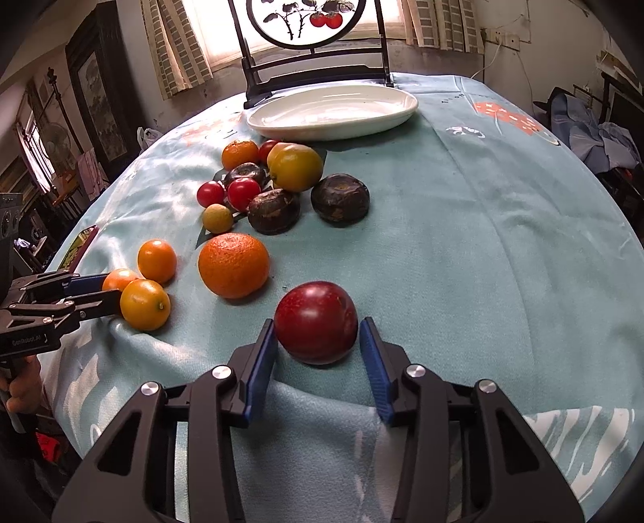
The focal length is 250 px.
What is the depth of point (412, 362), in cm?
10.6
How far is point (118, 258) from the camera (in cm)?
20.8
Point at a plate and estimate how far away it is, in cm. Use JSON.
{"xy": [387, 117], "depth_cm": 23.4}
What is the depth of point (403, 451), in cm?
6.7
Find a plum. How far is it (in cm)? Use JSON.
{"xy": [316, 321], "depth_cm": 9.7}
